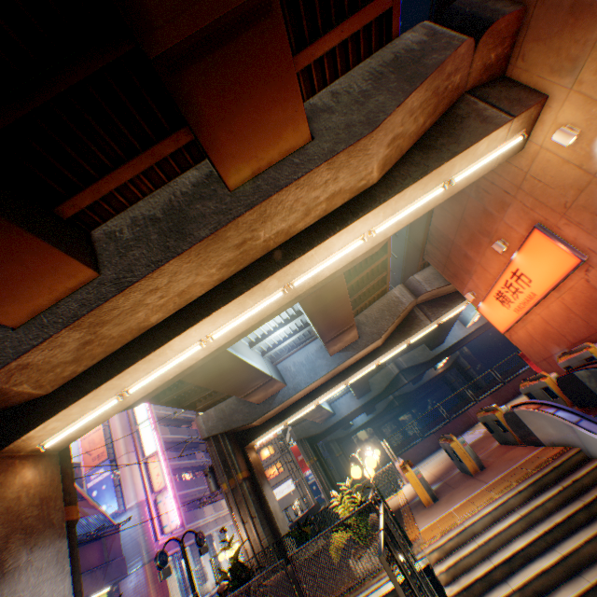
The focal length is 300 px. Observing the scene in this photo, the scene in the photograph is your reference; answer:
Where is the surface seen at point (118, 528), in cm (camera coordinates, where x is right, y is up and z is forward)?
(-1344, -1712, 2222)

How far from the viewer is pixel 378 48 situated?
7711mm

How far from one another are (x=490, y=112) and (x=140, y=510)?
3527 cm

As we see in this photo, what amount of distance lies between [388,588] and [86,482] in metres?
33.1

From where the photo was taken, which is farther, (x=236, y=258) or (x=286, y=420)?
(x=286, y=420)

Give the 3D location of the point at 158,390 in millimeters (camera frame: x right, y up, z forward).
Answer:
(-4505, -2948, 9578)

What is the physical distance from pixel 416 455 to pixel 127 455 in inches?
1031

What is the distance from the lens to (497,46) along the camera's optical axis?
7.11 meters

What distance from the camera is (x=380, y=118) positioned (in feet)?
20.4

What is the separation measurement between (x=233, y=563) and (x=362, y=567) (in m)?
3.64

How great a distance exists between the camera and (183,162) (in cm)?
714

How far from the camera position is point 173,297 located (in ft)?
22.3

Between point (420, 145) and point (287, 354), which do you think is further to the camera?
point (287, 354)

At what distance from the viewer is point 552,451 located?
7.00 metres

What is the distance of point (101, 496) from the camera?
86.9 feet

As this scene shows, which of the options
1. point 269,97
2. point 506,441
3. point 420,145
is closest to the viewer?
point 269,97

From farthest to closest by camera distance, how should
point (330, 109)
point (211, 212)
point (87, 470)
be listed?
point (87, 470)
point (330, 109)
point (211, 212)

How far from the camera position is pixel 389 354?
20016 mm

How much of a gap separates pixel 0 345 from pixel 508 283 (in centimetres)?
1573

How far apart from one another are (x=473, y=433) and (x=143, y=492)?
28.1 meters

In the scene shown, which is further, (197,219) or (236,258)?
(236,258)

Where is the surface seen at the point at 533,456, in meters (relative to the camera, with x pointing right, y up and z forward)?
(5.86, -3.95, 7.46)

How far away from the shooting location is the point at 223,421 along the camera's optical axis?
61.0ft
